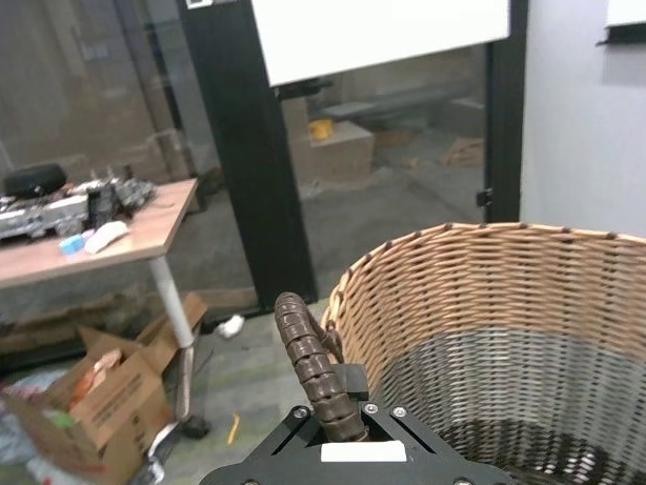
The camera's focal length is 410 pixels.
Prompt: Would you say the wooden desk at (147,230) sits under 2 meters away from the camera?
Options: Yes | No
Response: Yes

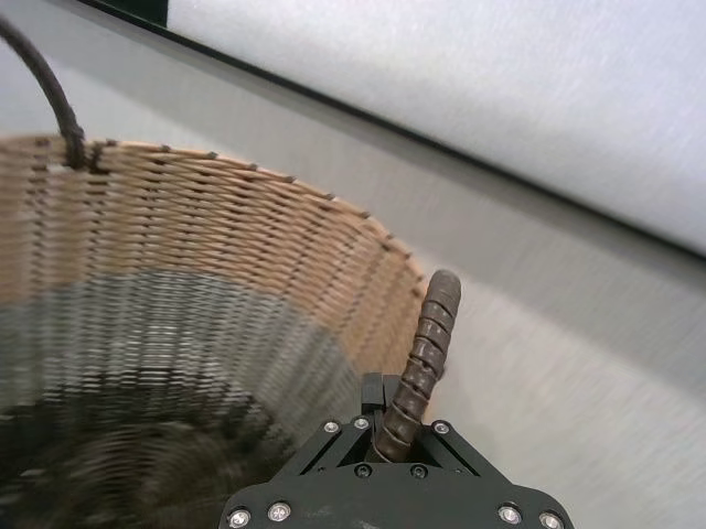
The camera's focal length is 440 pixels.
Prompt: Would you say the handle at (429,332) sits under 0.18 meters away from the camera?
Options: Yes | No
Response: Yes

